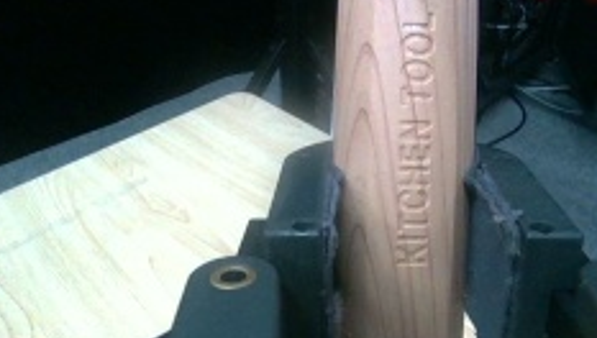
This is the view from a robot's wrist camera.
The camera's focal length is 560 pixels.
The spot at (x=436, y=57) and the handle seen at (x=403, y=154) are 1.7 cm apart.
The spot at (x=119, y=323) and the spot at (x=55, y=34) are 116.9 cm apart.
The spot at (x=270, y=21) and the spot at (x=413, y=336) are 185.2 cm apart.
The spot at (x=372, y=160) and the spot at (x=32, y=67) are 149.1 cm apart.
